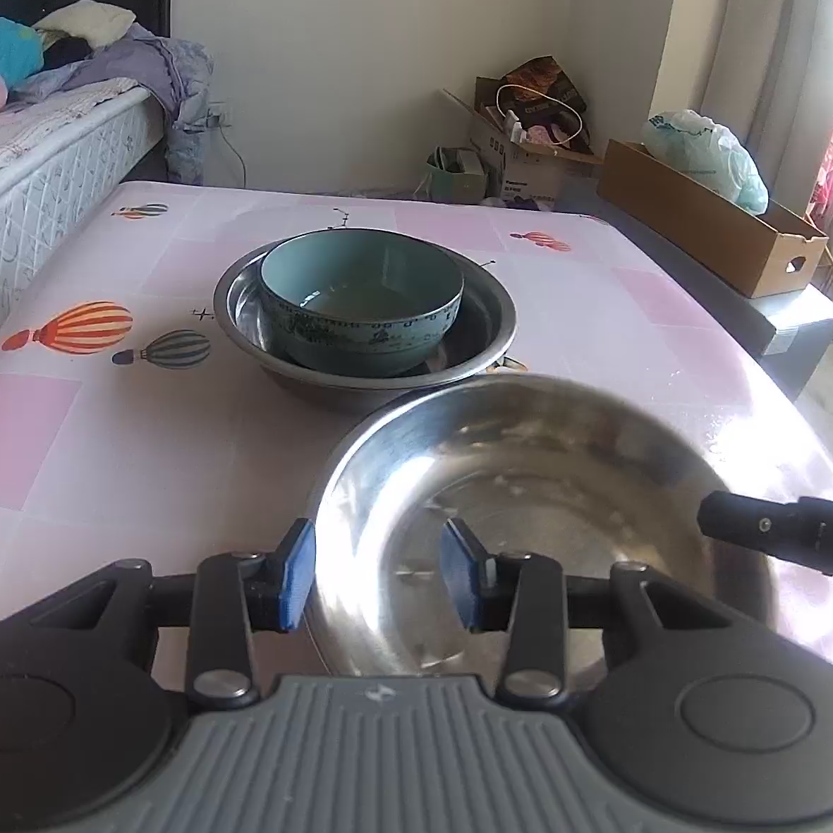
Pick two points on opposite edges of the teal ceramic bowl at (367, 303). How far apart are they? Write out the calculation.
Real span ≈ 10.2 cm
Edges: (261, 293), (457, 311)
Apparent span = √((457 - 261)² + (311 - 293)²) = 197 px
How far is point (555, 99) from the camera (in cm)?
137.1
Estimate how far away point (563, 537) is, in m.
0.23
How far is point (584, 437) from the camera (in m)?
0.25
